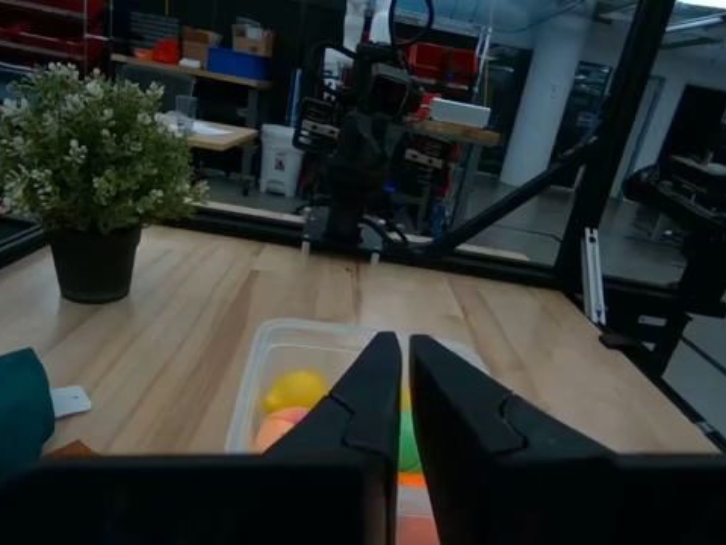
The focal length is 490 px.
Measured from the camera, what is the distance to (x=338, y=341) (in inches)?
15.62

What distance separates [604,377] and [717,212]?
416 mm

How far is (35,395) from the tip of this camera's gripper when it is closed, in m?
0.28

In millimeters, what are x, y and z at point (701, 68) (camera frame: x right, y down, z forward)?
(3289, -1980, 4751)

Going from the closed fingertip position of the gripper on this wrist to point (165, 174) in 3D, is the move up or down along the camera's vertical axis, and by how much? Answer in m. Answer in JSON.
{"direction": "up", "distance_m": 0.109}

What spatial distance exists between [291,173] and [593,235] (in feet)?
12.46

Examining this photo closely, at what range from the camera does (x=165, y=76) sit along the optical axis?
273.4 centimetres

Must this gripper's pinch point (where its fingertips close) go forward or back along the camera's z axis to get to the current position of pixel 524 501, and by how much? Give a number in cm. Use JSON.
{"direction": "back", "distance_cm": 5.9}

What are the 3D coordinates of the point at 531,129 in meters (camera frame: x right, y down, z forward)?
(1.692, -1.436, 4.924)

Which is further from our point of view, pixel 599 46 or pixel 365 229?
pixel 599 46

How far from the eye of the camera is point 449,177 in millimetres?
3433

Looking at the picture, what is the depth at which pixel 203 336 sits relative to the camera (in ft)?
1.54

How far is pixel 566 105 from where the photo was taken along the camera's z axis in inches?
190.50

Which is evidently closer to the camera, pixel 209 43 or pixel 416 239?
pixel 416 239

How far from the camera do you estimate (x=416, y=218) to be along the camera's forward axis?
3.51 m

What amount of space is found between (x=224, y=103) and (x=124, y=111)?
14.119 feet

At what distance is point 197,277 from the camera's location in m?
0.60

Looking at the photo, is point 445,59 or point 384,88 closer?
point 384,88

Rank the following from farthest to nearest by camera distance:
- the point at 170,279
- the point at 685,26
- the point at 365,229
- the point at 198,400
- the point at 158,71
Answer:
the point at 685,26, the point at 158,71, the point at 365,229, the point at 170,279, the point at 198,400

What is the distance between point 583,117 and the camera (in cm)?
484.3

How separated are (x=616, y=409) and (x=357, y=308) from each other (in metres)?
0.30

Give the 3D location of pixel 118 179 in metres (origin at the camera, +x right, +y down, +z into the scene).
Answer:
(-0.205, -0.078, 0.407)

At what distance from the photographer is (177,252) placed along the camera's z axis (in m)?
0.67

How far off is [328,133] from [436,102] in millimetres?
2088

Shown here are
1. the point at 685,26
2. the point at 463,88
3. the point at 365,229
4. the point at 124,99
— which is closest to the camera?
the point at 124,99

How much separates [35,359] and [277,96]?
4.55m

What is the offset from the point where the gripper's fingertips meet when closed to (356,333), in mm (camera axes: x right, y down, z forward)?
(-15, 30, 288)
